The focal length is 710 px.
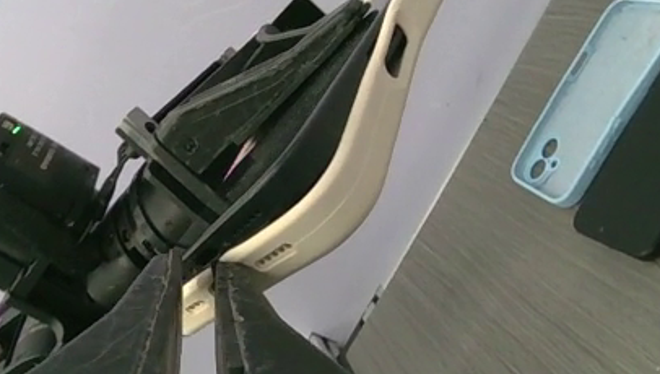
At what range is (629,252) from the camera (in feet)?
1.463

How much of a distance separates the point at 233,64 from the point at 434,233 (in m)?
0.410

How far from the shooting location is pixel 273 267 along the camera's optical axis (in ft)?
0.479

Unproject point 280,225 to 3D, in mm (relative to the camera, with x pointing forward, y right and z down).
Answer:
(141, -10, 8)

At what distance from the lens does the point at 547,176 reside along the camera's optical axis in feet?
1.797

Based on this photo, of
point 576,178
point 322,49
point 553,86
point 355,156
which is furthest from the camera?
point 553,86

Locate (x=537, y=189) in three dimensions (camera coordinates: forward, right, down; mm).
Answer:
(553, 149, 2)

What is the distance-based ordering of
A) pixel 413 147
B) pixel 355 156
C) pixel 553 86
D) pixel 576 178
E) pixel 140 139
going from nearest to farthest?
pixel 355 156, pixel 140 139, pixel 576 178, pixel 553 86, pixel 413 147

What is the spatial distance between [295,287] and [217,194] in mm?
537

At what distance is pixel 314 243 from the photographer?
142 mm

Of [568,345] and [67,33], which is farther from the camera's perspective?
[67,33]

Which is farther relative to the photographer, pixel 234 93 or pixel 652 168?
pixel 652 168

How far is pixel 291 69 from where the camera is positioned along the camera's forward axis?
20.9 cm

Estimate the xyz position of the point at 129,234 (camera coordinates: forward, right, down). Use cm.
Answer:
(29.7, -8.8, 2.1)

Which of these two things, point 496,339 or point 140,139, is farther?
point 496,339

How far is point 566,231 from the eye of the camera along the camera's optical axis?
1.683 feet

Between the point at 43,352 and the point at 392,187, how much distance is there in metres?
0.489

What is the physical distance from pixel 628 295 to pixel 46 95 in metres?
0.501

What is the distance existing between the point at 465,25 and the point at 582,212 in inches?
11.46

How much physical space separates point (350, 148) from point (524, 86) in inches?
20.37

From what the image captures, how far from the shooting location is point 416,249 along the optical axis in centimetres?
67.4

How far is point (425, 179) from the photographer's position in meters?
0.760

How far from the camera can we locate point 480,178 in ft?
2.071
